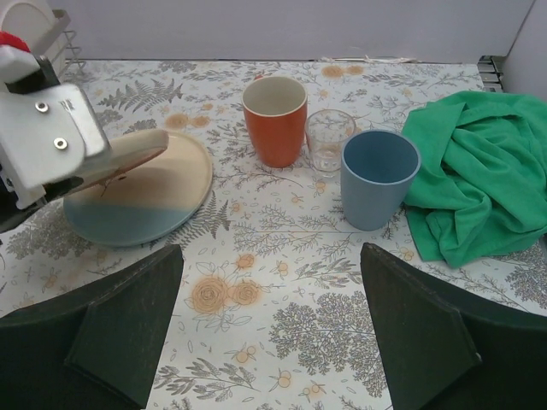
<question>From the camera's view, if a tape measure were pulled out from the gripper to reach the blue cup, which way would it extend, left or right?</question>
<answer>right</answer>
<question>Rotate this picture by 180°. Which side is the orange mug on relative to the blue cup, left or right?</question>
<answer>right</answer>
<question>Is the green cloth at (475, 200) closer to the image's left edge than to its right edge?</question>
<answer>no</answer>
